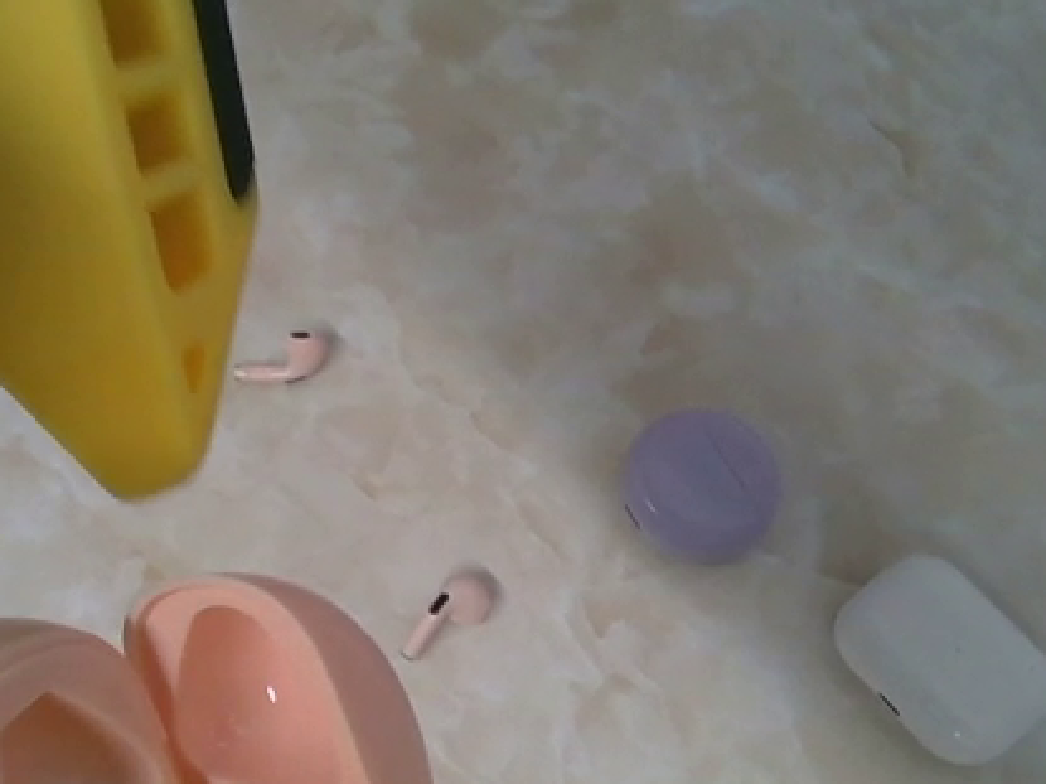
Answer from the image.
To get to the round purple case seen at column 701, row 480, must the white case seen at column 946, row 656 move right or left in the picture?
Left.
Based on the photo, is the round purple case seen at column 701, row 480 too wide to grip with fingers that open to 0.02 m?
Yes.
To place the round purple case seen at column 701, row 480 at the white case seen at column 946, row 656, would a person move it down or up in the picture?
Down.
